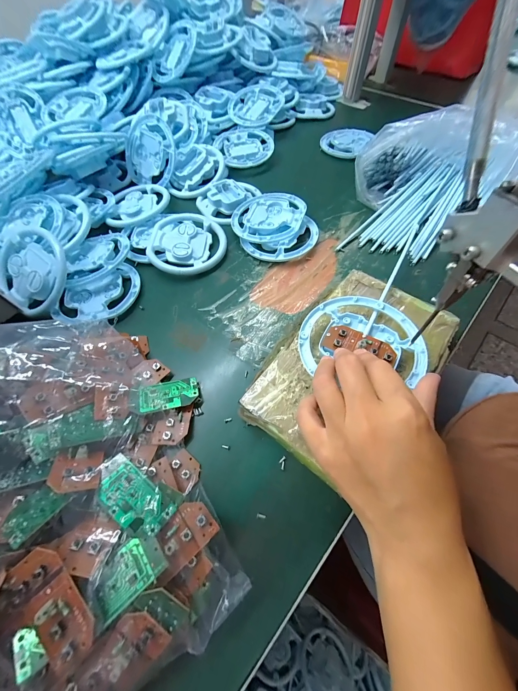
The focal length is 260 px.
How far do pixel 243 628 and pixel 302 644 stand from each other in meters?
0.56

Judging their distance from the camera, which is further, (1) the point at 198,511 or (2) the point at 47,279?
(2) the point at 47,279

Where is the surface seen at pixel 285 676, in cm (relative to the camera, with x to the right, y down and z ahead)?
(5.1, 63.3, 49.5)

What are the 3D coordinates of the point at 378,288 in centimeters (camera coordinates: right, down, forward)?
(13.2, -6.3, 28.6)

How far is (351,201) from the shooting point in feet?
1.34

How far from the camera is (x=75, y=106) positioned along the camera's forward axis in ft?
1.44

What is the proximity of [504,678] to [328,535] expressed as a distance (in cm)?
9.8

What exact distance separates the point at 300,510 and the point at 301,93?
739 mm

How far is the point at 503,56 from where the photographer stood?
0.65 meters

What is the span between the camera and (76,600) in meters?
0.15

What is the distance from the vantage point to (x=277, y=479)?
0.21m

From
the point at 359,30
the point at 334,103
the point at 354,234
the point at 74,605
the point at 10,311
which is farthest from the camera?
the point at 334,103

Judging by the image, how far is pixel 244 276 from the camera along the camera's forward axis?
333mm

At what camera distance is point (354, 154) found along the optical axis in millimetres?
462

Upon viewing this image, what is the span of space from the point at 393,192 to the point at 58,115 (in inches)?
22.22

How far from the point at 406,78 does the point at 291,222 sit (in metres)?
0.70

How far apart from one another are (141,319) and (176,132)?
35.5 cm

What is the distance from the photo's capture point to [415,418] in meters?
0.14

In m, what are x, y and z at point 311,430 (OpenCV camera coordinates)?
(0.036, 0.059, 0.179)

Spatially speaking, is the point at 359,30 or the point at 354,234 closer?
the point at 354,234

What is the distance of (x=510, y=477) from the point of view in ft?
0.73

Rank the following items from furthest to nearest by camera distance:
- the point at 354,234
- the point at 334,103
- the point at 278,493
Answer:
1. the point at 334,103
2. the point at 354,234
3. the point at 278,493

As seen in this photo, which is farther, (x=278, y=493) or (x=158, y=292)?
(x=158, y=292)
